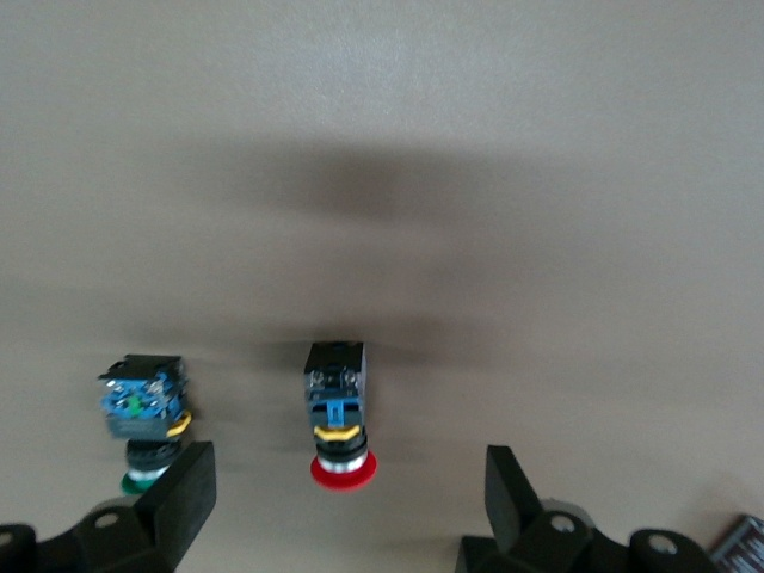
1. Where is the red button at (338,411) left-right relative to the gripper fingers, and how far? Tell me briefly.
Should be 0.5 inches to the left.
